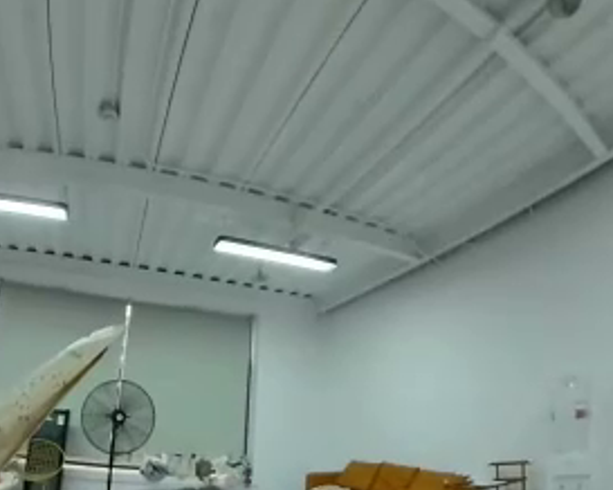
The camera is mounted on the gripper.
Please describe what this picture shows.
The picture shows the upper part of a white-walled room with a corrugated ceiling and lit light fixtures, along with a fan, an orange-brown item and various other objects along the bottom.

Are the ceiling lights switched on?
Yes, the ceiling lights are switched on.

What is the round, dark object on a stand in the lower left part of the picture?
A fan

From the viewpoint of this shot, is the surface at <14, 180> under 5 m away?
yes

